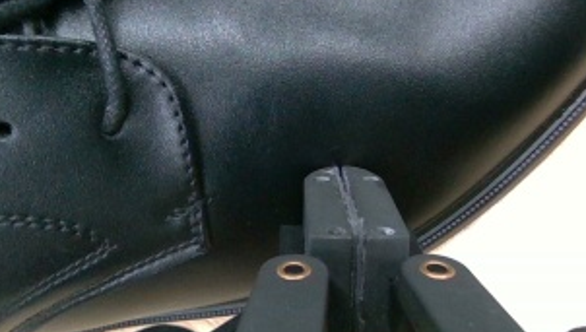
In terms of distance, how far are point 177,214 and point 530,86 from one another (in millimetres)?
92

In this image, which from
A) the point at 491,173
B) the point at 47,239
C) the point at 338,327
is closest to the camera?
the point at 338,327

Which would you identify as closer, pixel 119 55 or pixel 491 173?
pixel 119 55

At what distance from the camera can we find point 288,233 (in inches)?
3.68

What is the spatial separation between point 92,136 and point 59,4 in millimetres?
29

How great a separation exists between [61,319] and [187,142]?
6.8cm

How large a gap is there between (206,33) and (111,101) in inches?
1.00

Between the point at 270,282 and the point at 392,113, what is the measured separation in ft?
0.171

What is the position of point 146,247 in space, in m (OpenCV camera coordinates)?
(-0.036, 0.020, 0.106)

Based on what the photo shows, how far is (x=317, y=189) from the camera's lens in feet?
0.302

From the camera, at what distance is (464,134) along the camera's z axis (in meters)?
0.106

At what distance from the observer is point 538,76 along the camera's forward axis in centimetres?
10.2

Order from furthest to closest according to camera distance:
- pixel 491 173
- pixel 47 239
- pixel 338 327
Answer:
pixel 491 173 → pixel 47 239 → pixel 338 327

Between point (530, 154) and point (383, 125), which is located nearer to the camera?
point (383, 125)

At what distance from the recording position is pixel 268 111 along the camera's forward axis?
0.319 ft

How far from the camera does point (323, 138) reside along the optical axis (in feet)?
0.328

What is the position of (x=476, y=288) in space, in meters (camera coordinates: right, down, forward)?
(0.029, 0.019, 0.065)

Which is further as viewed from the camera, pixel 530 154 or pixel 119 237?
pixel 530 154

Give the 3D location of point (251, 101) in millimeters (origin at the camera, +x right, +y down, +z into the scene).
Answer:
(-9, -14, 97)

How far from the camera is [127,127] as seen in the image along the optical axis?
96 millimetres

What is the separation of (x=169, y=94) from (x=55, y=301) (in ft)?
0.217

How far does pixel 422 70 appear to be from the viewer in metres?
0.097

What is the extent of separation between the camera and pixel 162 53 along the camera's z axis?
0.310 feet
